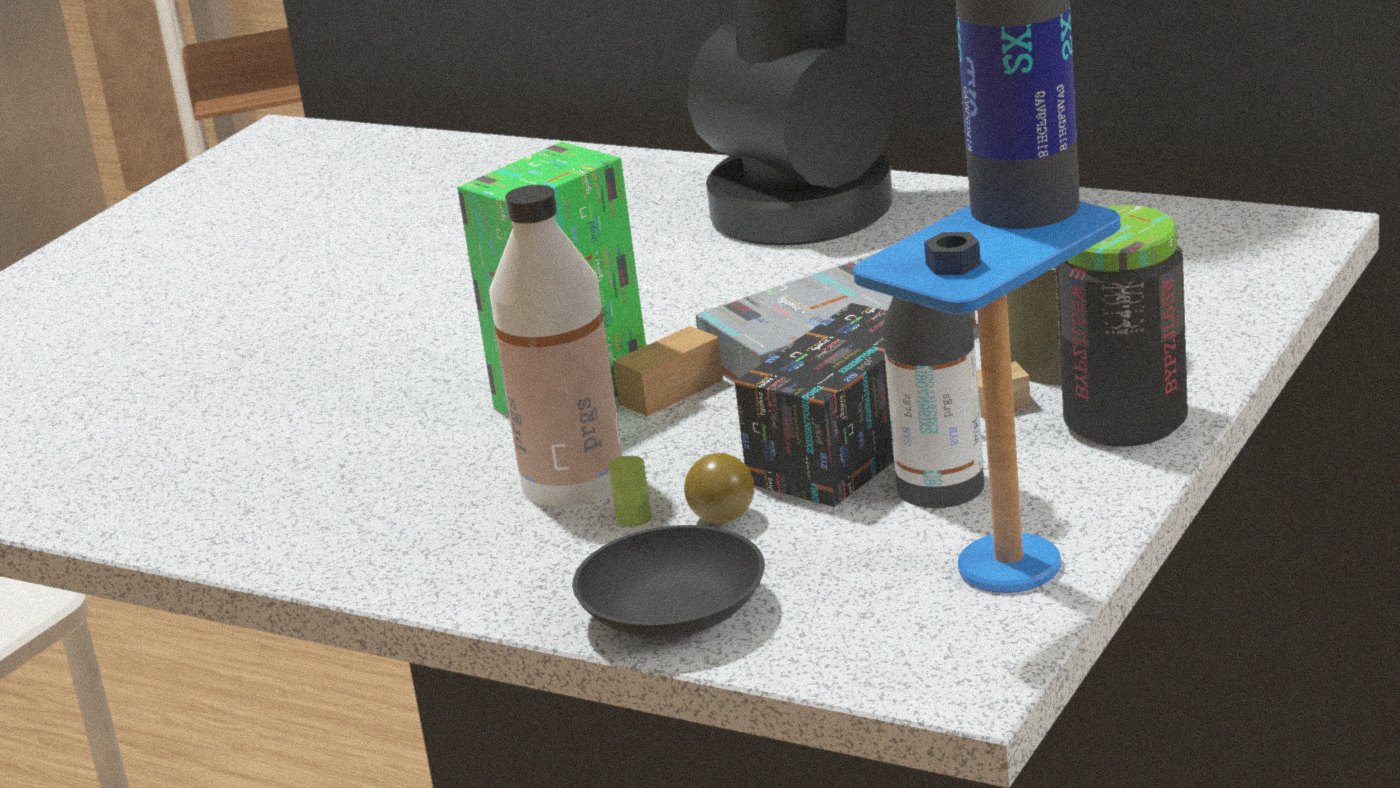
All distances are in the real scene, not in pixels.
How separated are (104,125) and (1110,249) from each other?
157.69 inches

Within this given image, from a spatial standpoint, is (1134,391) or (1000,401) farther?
(1134,391)

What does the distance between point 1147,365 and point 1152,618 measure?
26.72 inches

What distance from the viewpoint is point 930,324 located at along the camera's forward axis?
1487 millimetres

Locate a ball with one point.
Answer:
(719, 488)

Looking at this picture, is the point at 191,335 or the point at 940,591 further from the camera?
the point at 191,335

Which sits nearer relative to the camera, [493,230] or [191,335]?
[493,230]

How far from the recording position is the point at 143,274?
201.5 centimetres

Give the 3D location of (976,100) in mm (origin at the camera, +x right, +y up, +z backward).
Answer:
(148, 157, -1364)

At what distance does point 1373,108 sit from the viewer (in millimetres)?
1887

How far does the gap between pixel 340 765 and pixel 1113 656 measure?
1.14 meters

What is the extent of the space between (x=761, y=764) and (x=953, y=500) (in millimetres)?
997

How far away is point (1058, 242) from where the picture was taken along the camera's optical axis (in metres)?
1.36

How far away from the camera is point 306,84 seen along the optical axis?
2.38 meters

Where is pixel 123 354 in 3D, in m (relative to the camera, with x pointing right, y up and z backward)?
(-0.424, 0.029, -1.879)

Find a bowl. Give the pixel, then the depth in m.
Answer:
(669,580), 1.488 m

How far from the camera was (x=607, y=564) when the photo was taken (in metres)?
1.49

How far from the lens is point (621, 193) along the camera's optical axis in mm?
1678

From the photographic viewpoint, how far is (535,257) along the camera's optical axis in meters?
1.53
